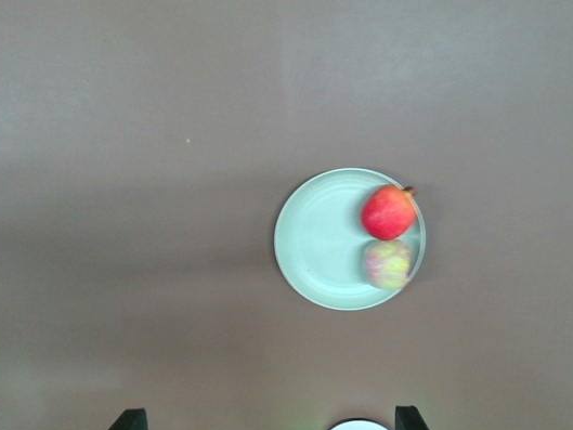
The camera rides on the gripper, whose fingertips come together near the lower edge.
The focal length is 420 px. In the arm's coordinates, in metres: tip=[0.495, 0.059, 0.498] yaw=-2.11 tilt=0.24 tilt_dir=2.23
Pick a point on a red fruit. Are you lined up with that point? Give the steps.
Red fruit: at (389, 213)
Going straight down, the gripper lands at: (318, 191)
Gap right in the image ~ 0.097 m
Gap up in the image ~ -0.016 m
Image right, in the arm's axes = (cos(yaw), sin(yaw)) = (cos(-2.11), sin(-2.11)) = (-0.513, -0.858)
Image up, in the arm's axes = (-sin(yaw), cos(yaw)) = (0.858, -0.513)
Move = gap right * image right + gap up * image up = 0.097 * (-0.513, -0.858) + (-0.016) * (0.858, -0.513) = (-0.063, -0.075) m
Target = tip + move = (0.495, 0.059) + (-0.063, -0.075) = (0.432, -0.016) m
Distance to move = sqrt((-0.063)**2 + (-0.075)**2) = 0.098 m
Lined up (within 0.02 m)? 0.098 >= 0.02, so no
